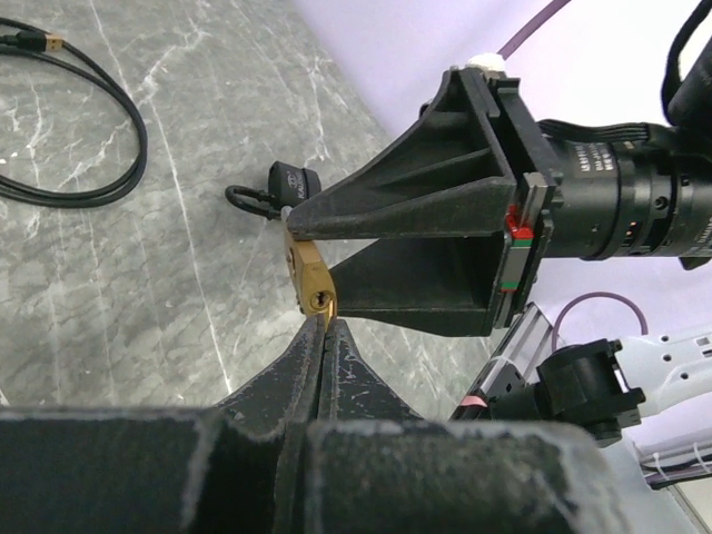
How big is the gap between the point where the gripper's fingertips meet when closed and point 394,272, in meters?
0.072

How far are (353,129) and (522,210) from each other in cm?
53.0

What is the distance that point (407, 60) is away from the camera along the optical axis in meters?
0.752

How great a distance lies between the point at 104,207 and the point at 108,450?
363 mm

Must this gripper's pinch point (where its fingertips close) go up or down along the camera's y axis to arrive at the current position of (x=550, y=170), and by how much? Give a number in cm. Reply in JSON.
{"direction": "up", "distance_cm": 5.4}

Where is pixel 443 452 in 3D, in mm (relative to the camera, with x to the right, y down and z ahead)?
(6, 13, 32)

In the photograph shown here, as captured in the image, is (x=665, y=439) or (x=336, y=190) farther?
(x=665, y=439)

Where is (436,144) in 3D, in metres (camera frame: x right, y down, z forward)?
(0.034, -0.053, 0.206)

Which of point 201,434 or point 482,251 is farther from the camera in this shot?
point 482,251

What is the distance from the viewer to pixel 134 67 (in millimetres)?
448

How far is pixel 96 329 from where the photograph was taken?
29.9 centimetres

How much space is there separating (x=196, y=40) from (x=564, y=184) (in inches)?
19.05

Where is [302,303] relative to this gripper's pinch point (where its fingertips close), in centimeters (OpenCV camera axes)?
(-1.2, -0.5, 2.7)

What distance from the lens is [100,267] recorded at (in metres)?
0.323

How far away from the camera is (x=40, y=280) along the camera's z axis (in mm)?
293

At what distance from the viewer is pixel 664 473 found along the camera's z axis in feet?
2.271

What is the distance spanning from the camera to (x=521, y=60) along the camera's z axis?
67.1 centimetres

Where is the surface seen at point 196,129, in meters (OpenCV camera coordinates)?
(-0.154, -0.132, 0.460)

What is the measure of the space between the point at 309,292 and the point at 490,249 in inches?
3.02

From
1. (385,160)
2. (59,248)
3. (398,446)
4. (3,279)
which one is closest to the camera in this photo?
(398,446)

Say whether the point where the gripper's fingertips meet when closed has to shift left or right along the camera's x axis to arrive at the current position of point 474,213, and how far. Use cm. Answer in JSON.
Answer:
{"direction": "right", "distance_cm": 5.0}

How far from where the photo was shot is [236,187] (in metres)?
0.439

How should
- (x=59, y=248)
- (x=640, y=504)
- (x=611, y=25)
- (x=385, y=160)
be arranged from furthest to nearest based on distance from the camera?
(x=640, y=504) → (x=611, y=25) → (x=59, y=248) → (x=385, y=160)

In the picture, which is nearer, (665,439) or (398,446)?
(398,446)

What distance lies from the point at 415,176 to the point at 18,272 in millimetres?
253

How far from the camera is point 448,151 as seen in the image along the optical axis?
20.4 cm

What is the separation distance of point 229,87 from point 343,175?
6.44 inches
